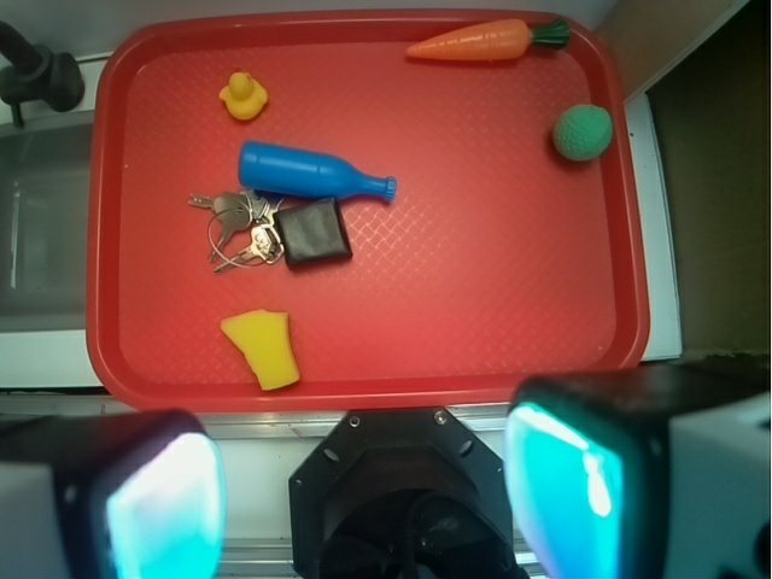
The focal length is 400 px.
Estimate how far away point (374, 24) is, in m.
0.307
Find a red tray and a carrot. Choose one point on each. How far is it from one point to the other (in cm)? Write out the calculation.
Red tray: at (497, 274), depth ≈ 30.7 cm
Carrot: at (502, 39), depth ≈ 29.6 cm
Gap in the image plane ≈ 18.3 cm
Depth gap = 30.7 − 29.6 = 1.1 cm
Straight-line distance = √(gap in the image plane² + depth gap²) = √(18.3² + 1.1²) = 18.3 cm
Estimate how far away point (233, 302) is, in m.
0.304
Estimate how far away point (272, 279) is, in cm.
30.5
